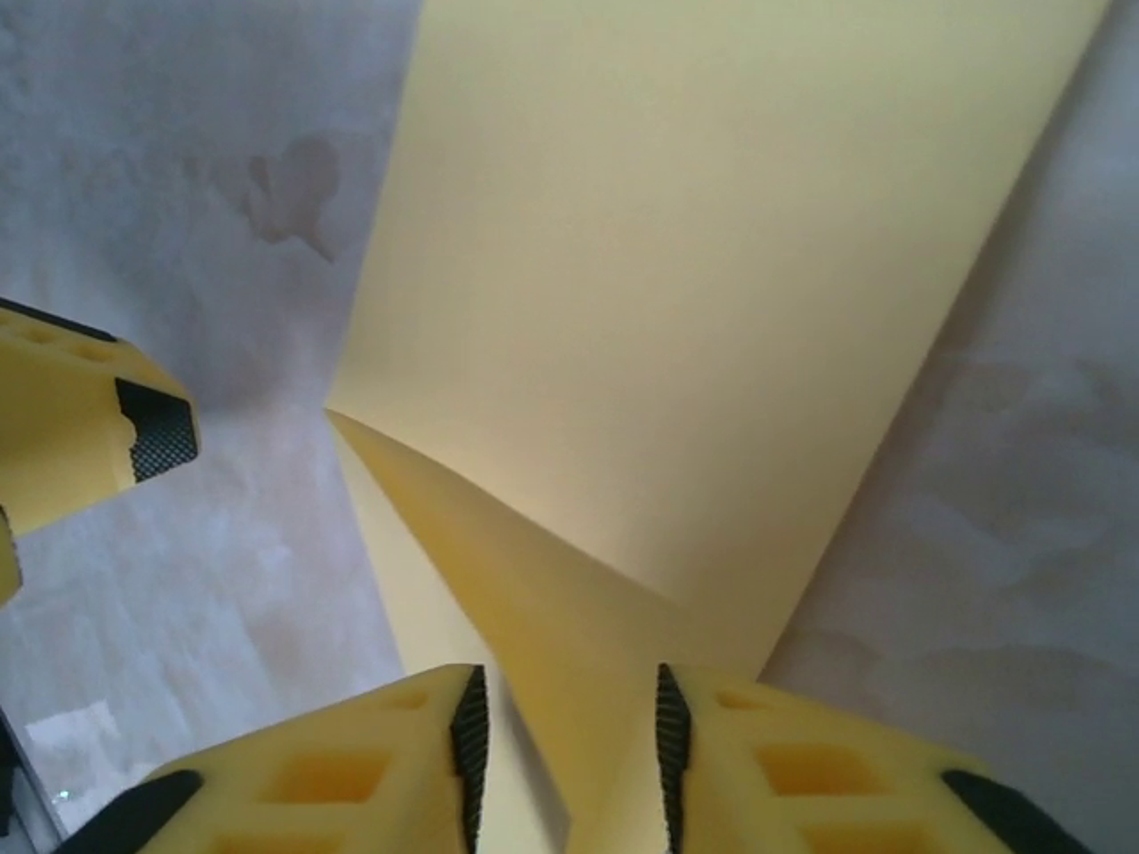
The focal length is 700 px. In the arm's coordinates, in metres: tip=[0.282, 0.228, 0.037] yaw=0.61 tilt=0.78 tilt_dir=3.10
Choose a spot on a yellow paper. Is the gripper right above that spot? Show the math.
Yellow paper: at (678, 239)
Where the gripper would land: (660, 655)
Error right in the picture ≈ 0.004 m
Error up in the picture ≈ 0.065 m
Picture right, in the arm's axes = (cos(yaw), sin(yaw)) = (cos(0.61), sin(0.61)) = (0.820, 0.573)
Picture up, in the arm's axes = (-sin(yaw), cos(yaw)) = (-0.573, 0.820)
Move = error right * picture right + error up * picture up = 0.004 * (0.820, 0.573) + 0.065 * (-0.573, 0.820) = (-0.034, 0.056) m
New position = tip + move = (0.282, 0.228) + (-0.034, 0.056) = (0.248, 0.284) m
Length of the move = sqrt((-0.034)^2 + 0.056^2) = 0.066 m
Lined up (within 0.02 m)? 0.066 >= 0.02, so no
